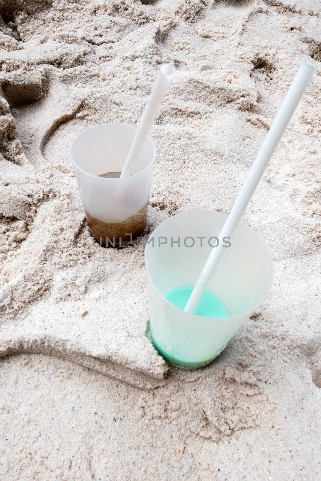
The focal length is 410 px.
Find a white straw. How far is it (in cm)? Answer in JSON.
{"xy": [253, 177], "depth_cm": 21.4}
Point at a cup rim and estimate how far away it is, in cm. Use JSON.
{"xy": [202, 317], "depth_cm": 24.6}
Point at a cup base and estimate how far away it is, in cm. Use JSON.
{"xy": [179, 361], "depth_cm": 30.6}
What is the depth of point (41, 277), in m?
0.346
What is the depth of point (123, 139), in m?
0.387
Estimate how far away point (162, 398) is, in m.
0.303
